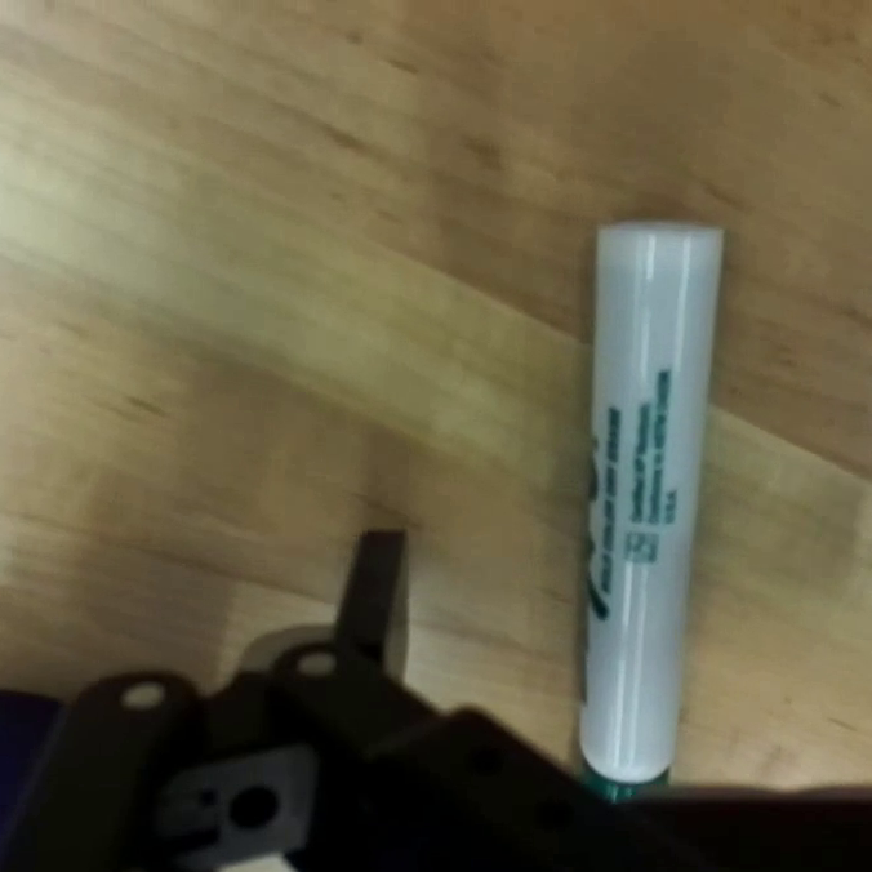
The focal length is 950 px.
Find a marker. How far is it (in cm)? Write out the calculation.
Position in the image: (653, 490)
Edges: (588, 505), (696, 513)
Size in pixels = sqrt((696 - 588)**2 + (513 - 505)**2) = 108 px
Physical size ~ 1.7 cm
Distance from the camera = focal length * physical size / size in pixels = 950 * 1.7 / 108 = 15.0 cm
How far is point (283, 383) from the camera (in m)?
0.155
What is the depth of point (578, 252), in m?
0.152
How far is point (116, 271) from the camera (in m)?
0.147
